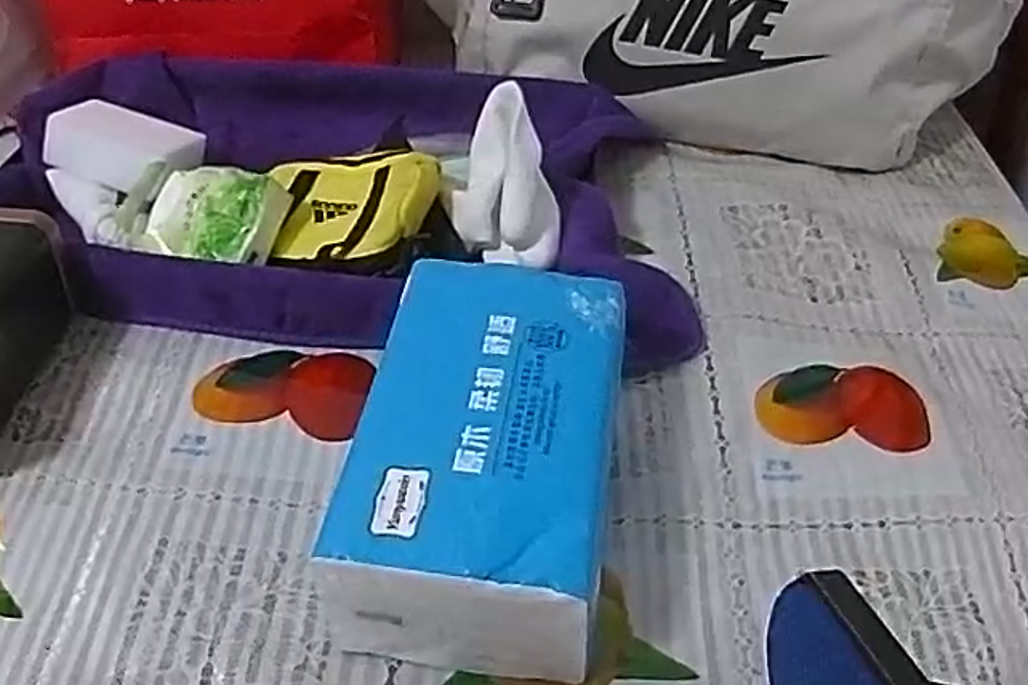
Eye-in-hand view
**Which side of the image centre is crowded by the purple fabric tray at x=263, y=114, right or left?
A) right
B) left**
B

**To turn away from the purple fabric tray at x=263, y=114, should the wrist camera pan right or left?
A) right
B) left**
A

